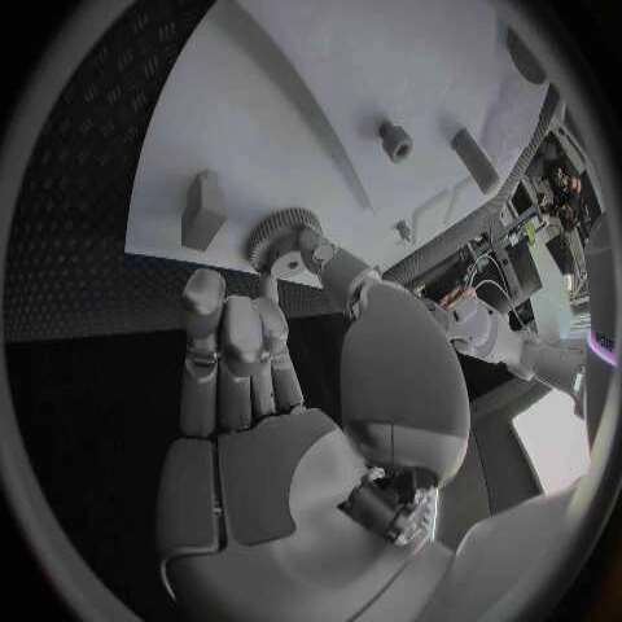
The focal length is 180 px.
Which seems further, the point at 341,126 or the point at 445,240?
the point at 445,240

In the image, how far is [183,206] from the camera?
71 millimetres

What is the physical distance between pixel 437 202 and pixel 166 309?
1.034ft

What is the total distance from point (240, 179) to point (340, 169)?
0.196 feet

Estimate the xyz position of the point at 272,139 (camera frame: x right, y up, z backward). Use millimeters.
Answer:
(-15, 63, -65)

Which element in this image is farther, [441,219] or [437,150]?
[441,219]

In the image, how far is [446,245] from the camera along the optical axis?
0.39m

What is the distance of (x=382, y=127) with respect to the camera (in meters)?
0.06

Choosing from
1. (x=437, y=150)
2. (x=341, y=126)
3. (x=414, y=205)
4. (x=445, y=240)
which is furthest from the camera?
(x=445, y=240)

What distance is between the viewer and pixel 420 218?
173 millimetres

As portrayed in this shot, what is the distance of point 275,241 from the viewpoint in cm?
11.8

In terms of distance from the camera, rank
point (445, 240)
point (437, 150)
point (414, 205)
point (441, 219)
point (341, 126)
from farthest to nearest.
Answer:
point (445, 240), point (441, 219), point (414, 205), point (437, 150), point (341, 126)

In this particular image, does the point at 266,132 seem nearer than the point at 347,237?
Yes

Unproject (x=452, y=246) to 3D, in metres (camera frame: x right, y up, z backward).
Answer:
(0.472, 0.165, -0.432)

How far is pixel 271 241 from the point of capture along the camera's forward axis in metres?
0.12

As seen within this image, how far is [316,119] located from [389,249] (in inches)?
8.79

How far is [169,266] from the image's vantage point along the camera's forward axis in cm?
10.9

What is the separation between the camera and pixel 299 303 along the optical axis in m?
0.31

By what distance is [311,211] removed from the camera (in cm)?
11.9

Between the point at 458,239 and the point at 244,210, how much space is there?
57.2cm

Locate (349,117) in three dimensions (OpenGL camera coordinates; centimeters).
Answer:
(1.8, 6.5, -5.5)

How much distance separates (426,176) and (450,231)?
11.41 inches

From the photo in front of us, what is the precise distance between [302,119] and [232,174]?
1.54 inches
